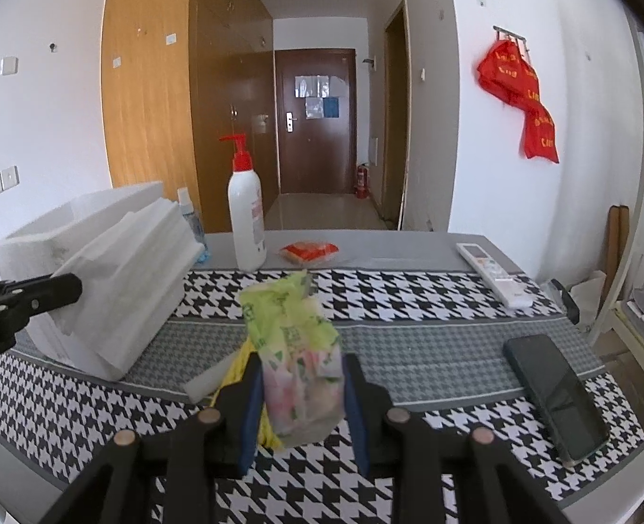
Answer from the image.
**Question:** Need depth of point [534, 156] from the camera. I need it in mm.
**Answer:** The camera is 1062 millimeters from point [534, 156].

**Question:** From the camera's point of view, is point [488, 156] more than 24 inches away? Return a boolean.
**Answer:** True

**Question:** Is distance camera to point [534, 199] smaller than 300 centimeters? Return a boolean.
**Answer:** True

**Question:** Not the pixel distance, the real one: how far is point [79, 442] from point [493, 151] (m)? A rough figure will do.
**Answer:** My estimate is 1.60 meters.

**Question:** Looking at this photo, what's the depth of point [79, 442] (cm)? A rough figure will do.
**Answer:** Depth: 15 centimeters.

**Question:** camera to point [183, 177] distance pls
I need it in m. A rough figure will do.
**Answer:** About 1.35 meters from the camera.

